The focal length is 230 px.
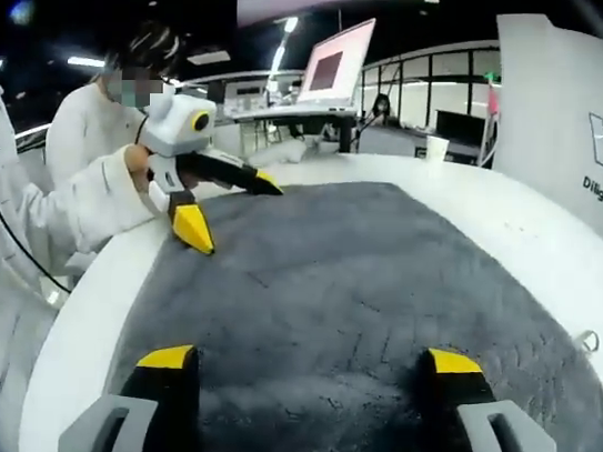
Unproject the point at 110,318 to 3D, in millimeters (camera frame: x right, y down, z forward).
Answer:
(-147, 66, 125)

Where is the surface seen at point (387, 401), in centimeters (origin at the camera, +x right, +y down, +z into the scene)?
(4.1, 8.3, 8.3)

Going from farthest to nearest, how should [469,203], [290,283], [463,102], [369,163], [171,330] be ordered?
[463,102], [369,163], [469,203], [290,283], [171,330]

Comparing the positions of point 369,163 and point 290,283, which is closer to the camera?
point 290,283

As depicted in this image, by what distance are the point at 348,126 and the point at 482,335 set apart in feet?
2.078

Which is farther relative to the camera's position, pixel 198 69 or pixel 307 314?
pixel 198 69

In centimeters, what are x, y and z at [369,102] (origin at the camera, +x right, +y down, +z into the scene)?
(185.6, -346.1, 570.8)

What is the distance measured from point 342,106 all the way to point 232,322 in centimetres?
47.5

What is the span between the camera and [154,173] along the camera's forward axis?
0.202 m

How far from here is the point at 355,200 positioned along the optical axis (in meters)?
0.303

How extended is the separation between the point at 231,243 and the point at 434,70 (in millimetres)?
4790

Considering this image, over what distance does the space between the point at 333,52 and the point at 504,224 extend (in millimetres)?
586

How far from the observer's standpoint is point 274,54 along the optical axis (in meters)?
4.541

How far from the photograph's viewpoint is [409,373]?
0.096 meters

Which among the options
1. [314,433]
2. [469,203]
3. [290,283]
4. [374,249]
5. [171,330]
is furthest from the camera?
[469,203]

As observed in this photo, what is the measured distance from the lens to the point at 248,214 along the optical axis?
267 millimetres

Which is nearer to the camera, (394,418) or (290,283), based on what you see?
(394,418)

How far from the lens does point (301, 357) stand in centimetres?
11.1

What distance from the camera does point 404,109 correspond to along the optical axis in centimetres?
428.7

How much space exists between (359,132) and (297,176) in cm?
279.6

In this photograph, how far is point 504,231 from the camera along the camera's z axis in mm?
245

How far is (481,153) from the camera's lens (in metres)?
1.936

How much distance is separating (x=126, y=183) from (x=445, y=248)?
0.373 meters
